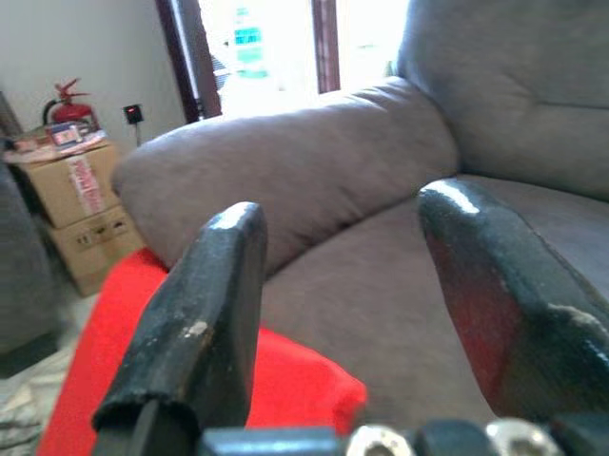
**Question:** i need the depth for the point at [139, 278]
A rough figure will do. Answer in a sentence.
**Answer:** The point at [139, 278] lies at roughly 476 millimeters from the camera.

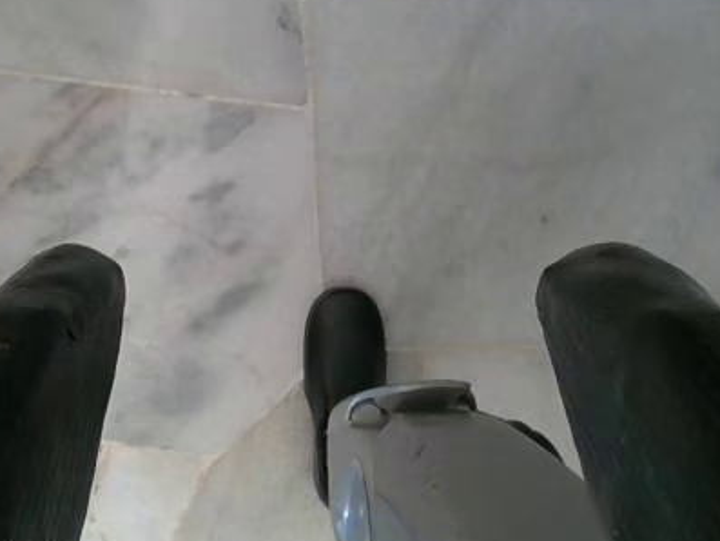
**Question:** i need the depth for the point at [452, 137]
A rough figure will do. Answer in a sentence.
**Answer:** The point at [452, 137] lies at roughly 650 millimeters from the camera.

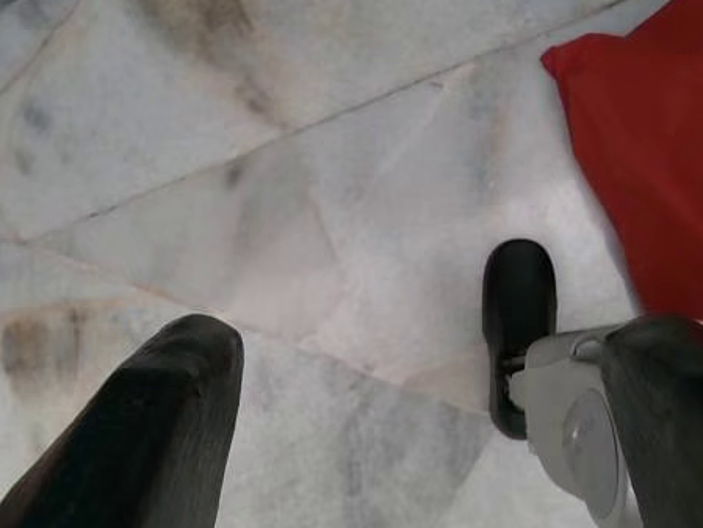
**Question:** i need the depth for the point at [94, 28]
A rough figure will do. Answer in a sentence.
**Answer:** The point at [94, 28] lies at roughly 687 millimeters from the camera.

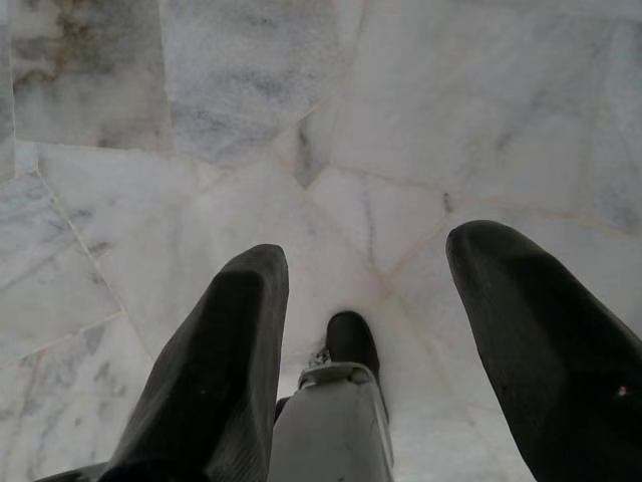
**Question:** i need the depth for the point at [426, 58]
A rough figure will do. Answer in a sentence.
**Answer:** The point at [426, 58] lies at roughly 663 millimeters from the camera.

